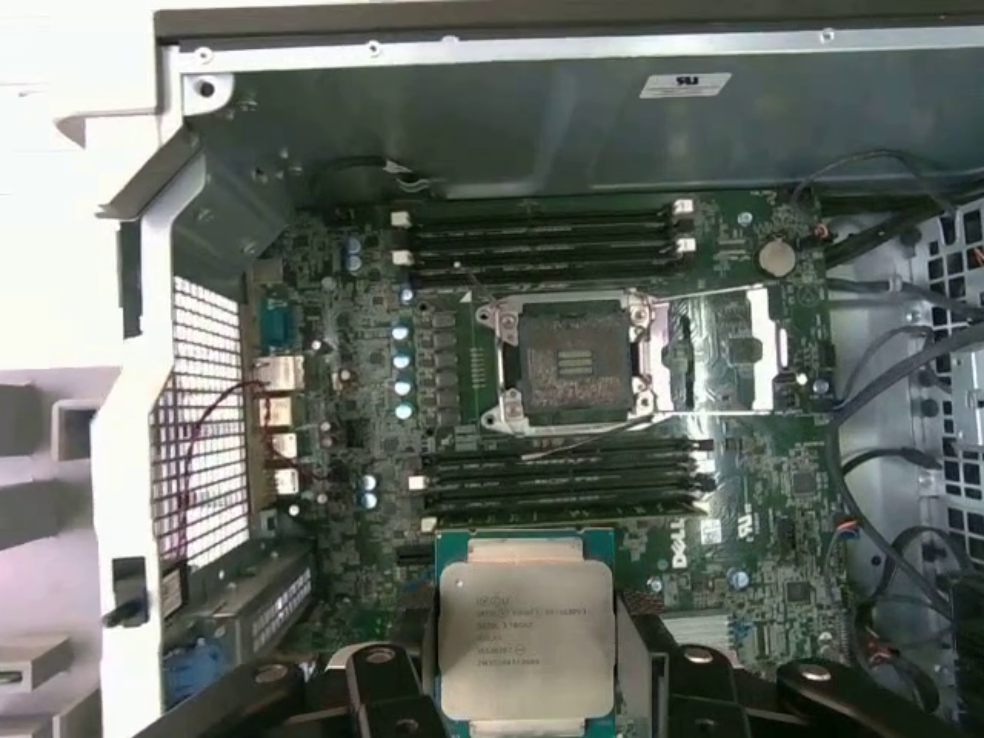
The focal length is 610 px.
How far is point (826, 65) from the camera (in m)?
0.198
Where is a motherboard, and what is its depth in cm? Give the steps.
Location: (600, 360)
Edge pixels: (269, 446), (822, 431)
Span in pixels = √((822 − 269)² + (446 − 431)²) = 553 px
True span ≈ 29.5 cm
Distance from the camera = focal length × true span / span in pixels = 610 × 29.5 / 553 = 32.5 cm
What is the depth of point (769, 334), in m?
0.280
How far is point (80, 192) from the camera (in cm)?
34.1
